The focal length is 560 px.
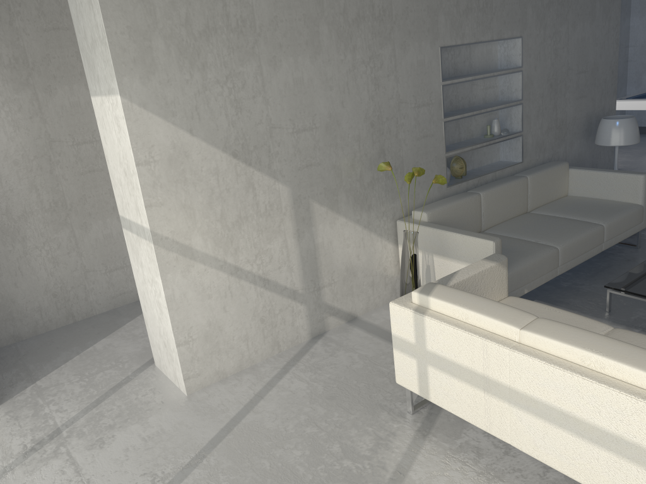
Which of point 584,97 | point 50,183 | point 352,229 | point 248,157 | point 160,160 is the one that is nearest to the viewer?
point 160,160

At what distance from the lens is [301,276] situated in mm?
3458

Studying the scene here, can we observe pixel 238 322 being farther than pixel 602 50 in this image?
No

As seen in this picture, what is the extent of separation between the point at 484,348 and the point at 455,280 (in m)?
0.60

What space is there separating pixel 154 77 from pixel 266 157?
74 cm

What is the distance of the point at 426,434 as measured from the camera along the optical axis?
2.58m

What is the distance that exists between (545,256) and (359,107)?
1.50 metres

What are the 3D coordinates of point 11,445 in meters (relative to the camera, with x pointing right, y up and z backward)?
(-1.61, -1.05, -2.88)

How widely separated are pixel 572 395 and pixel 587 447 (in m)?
0.19

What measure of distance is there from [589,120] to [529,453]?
12.8 feet

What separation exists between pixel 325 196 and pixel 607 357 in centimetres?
196

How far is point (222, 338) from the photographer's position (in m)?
3.20

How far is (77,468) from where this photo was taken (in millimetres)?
2643

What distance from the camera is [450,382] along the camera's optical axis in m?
2.41

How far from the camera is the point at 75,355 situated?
12.4ft

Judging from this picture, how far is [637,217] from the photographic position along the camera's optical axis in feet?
13.7

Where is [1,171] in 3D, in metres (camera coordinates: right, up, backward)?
(-2.19, 0.48, -3.82)

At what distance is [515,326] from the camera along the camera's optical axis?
6.99 feet

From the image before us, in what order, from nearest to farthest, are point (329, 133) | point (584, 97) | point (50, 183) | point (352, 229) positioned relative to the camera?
point (329, 133), point (352, 229), point (50, 183), point (584, 97)

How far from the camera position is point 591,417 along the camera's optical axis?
6.18 ft

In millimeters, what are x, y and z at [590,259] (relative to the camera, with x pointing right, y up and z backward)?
(2041, -137, -4274)

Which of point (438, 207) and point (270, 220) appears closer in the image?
point (270, 220)

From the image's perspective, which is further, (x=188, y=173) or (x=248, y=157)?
(x=248, y=157)
